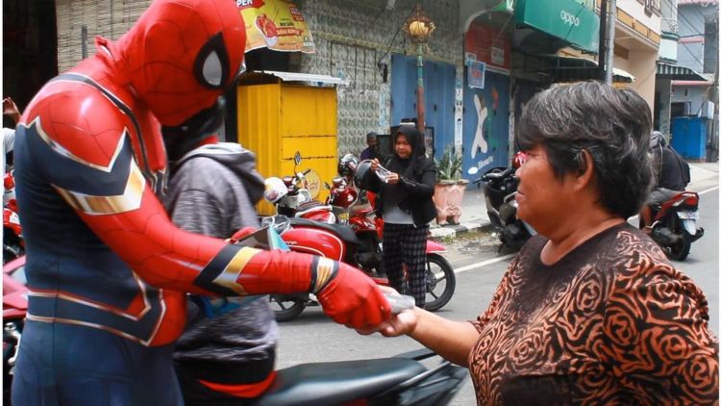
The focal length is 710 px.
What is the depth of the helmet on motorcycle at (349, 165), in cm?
739.8
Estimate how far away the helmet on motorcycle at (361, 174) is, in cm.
562.1
